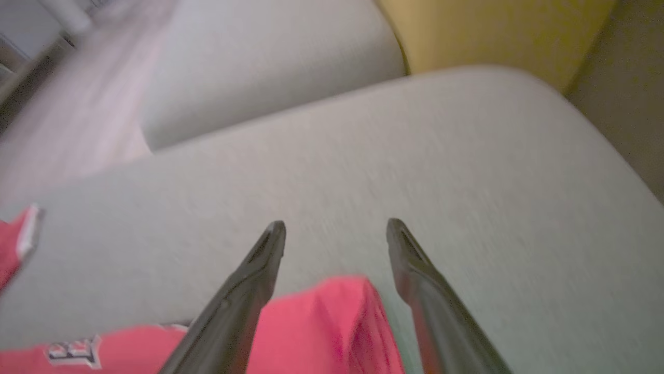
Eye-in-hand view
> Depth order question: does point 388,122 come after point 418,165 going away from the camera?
yes
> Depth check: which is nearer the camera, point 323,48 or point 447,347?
point 447,347
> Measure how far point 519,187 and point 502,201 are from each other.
0.9 inches
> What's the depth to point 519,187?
8.6 inches
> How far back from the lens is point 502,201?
8.4 inches
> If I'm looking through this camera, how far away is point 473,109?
11.0 inches
